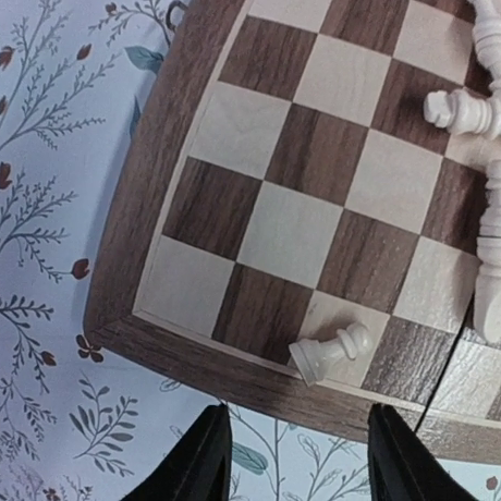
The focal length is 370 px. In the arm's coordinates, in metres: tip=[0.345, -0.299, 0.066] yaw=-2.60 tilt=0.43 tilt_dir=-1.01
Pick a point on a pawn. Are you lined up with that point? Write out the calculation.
Pawn: at (315, 356)
Where the gripper would land: (301, 372)
Offset right in the picture ~ 0.005 m
Offset up in the picture ~ 0.011 m
Picture right, in the arm's axes = (cos(yaw), sin(yaw)) = (cos(-2.60), sin(-2.60)) = (-0.857, -0.516)
Picture up, in the arm's axes = (-sin(yaw), cos(yaw)) = (0.516, -0.857)
Move = offset right * picture right + offset up * picture up = 0.005 * (-0.857, -0.516) + 0.011 * (0.516, -0.857) = (0.001, -0.012) m
New position = tip + move = (0.345, -0.299) + (0.001, -0.012) = (0.346, -0.311) m
Distance to move = sqrt(0.001**2 + (-0.012)**2) = 0.012 m
Lined up (within 0.02 m)? 0.012 < 0.02, so yes
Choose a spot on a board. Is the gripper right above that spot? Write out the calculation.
Board: at (307, 209)
Where the gripper would land: (301, 372)
Offset right in the picture ~ 0.002 m
Offset up in the picture ~ 0.060 m
Picture right, in the arm's axes = (cos(yaw), sin(yaw)) = (cos(-2.60), sin(-2.60)) = (-0.857, -0.516)
Picture up, in the arm's axes = (-sin(yaw), cos(yaw)) = (0.516, -0.857)
Move = offset right * picture right + offset up * picture up = 0.002 * (-0.857, -0.516) + 0.060 * (0.516, -0.857) = (0.029, -0.052) m
New position = tip + move = (0.345, -0.299) + (0.029, -0.052) = (0.374, -0.351) m
Distance to move = sqrt(0.029**2 + (-0.052)**2) = 0.060 m
Lined up (within 0.02 m)? 0.060 >= 0.02, so no
